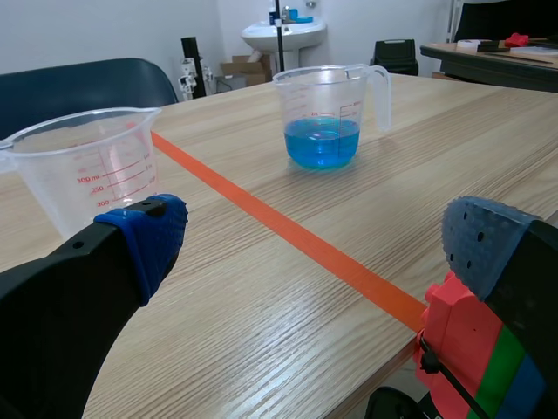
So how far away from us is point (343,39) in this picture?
~2.253 m.
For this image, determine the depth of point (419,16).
~2.090 m.
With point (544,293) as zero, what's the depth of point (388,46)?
~1.990 m.
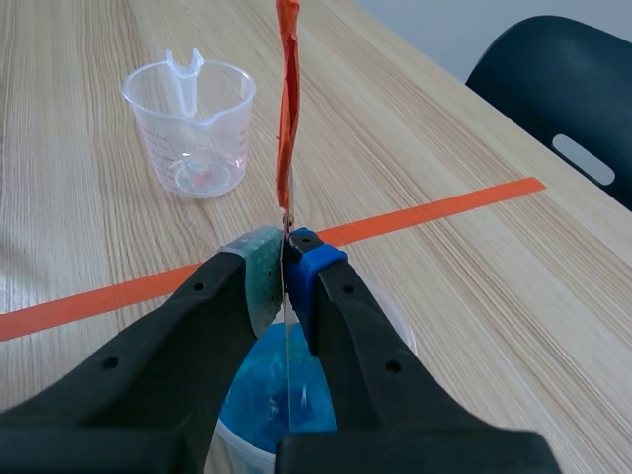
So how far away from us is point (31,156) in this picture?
~0.346 m.
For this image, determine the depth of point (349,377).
~0.073 m.
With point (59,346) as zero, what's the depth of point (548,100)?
~0.353 m.
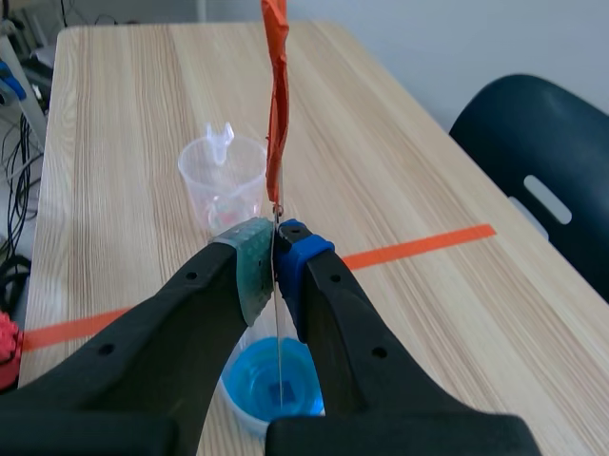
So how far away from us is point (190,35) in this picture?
~0.764 m.
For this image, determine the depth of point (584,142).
~0.592 m.
